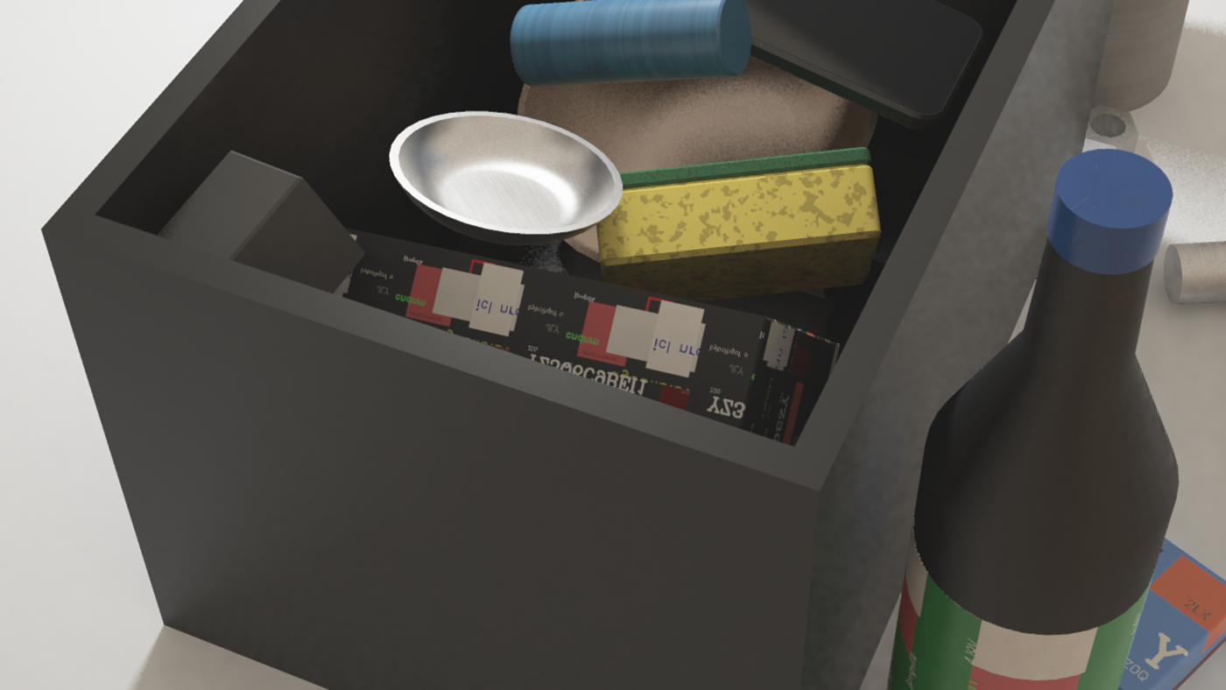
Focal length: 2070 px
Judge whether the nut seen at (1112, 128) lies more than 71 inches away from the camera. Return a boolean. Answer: false
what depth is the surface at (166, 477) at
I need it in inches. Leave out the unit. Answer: 28.7
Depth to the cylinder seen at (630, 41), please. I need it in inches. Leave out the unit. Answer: 31.0
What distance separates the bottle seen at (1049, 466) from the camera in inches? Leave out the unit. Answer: 23.2
